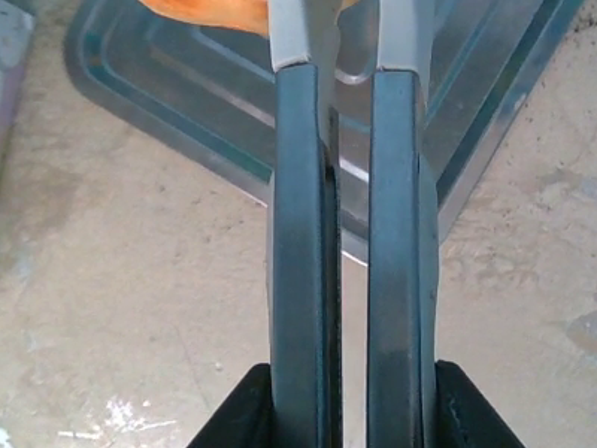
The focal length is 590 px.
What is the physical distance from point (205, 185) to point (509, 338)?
0.198 metres

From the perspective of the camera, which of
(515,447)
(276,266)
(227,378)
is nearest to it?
(515,447)

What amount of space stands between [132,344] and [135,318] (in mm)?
15

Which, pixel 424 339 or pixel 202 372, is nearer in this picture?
pixel 424 339

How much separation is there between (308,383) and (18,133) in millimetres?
354

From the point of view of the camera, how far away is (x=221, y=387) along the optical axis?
355 millimetres

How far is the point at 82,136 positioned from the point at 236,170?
0.334 ft

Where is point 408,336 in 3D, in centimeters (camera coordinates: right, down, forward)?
(1.6, 1.6, 8.3)

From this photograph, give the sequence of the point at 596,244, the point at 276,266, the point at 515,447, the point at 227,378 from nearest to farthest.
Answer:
the point at 515,447 → the point at 276,266 → the point at 596,244 → the point at 227,378

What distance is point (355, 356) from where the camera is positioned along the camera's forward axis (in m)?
0.336

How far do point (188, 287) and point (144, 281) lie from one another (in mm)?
28

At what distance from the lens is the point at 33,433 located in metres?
0.376

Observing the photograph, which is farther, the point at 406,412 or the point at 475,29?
the point at 475,29

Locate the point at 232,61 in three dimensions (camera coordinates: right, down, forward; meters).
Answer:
(-0.040, -0.098, 0.353)

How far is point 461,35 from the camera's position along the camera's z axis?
0.329 metres

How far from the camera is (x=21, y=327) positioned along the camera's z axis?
1.239 ft

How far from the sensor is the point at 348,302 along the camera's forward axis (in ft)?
1.111

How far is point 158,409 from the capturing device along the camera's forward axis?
362 mm

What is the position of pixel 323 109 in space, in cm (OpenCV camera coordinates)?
(0.4, -1.8, 9.3)

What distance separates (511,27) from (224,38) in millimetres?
170

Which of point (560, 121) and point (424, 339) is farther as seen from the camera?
point (560, 121)

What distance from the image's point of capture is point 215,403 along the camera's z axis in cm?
35.6

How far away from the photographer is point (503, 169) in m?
0.326
